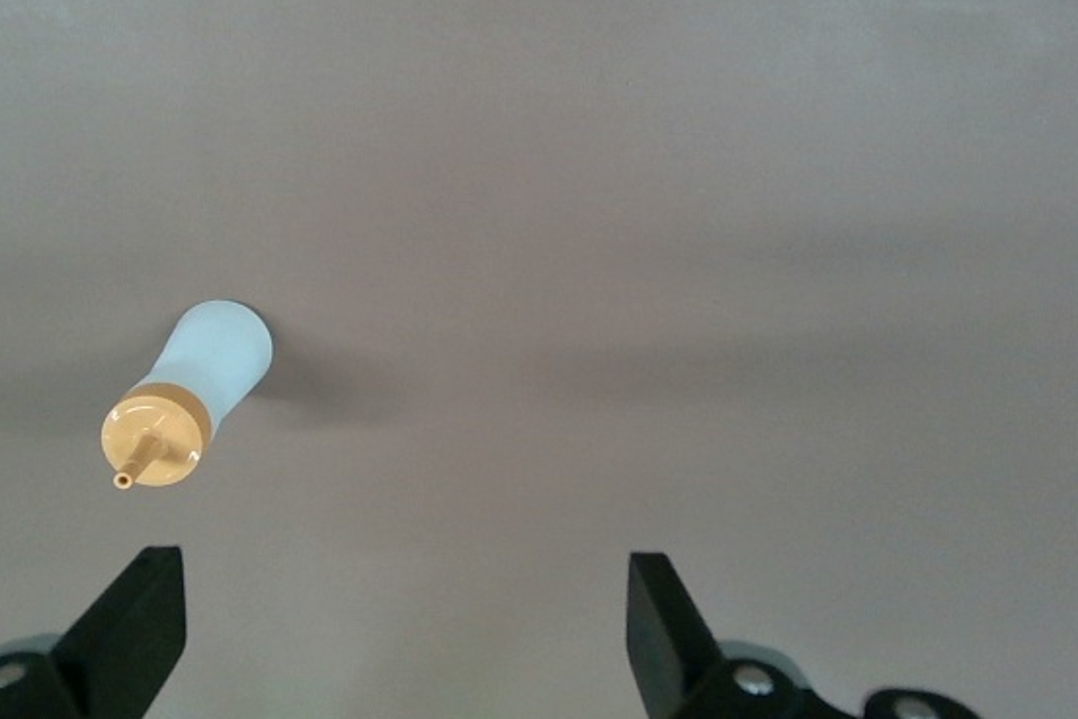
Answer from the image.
I need the width of the bottle. (in centimetres)
Approximately 4.9cm.
What depth does the camera see the bottle at? (in centimetres)
Approximately 39.1cm.
